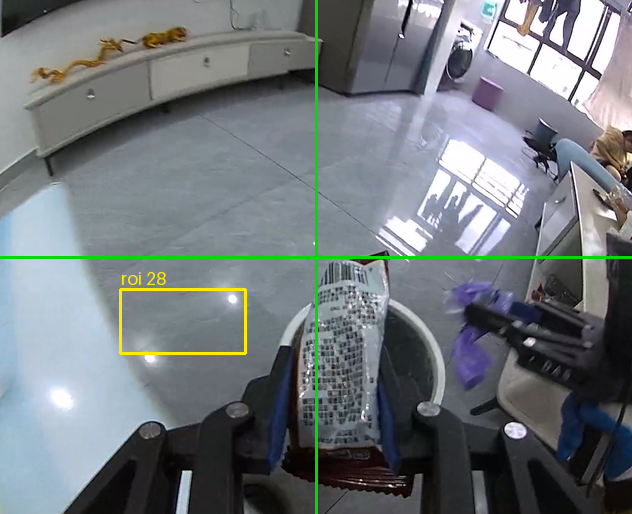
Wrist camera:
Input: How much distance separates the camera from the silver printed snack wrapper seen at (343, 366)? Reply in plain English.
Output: The silver printed snack wrapper seen at (343, 366) sits 10.0 centimeters from the camera.
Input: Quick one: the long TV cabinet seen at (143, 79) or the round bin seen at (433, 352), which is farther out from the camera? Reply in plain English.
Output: Of the round bin seen at (433, 352) and the long TV cabinet seen at (143, 79), the more remote from the camera is the long TV cabinet.
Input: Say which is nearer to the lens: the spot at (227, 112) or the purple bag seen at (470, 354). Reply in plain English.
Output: Comparing how far the spot at (227, 112) and the purple bag seen at (470, 354) are from the camera, the nearer is the purple bag seen at (470, 354).
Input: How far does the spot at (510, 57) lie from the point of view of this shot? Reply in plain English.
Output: The spot at (510, 57) lies at roughly 249.1 centimeters from the camera.
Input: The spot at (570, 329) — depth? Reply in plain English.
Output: The spot at (570, 329) is at a depth of 17.8 centimeters.
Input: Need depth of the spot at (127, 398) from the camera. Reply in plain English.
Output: The camera's distance to the spot at (127, 398) comes out to 51.1 centimeters.
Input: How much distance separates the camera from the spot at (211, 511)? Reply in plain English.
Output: From the lens, the spot at (211, 511) is about 4.0 centimeters away.
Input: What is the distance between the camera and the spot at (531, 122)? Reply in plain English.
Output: The spot at (531, 122) appears at a camera distance of 267.2 centimeters.
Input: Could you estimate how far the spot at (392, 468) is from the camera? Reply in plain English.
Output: The picture puts the spot at (392, 468) at a depth of 6.4 centimeters.
